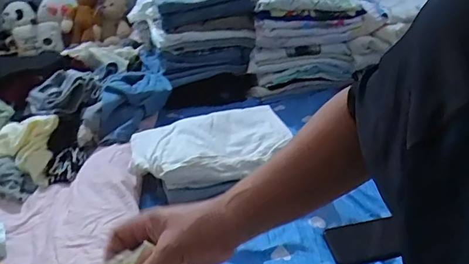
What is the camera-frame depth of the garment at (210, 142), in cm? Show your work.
Edge pixels: (130, 167), (292, 133)
Physical size across the view: about 32.7 cm
Size in the image = sqrt((292 - 130)^2 + (167 - 133)^2) = 166 px
Focal length: about 450 px
Distance = focal length * physical size / size in the image = 450 * 32.7 / 166 = 88.6 cm
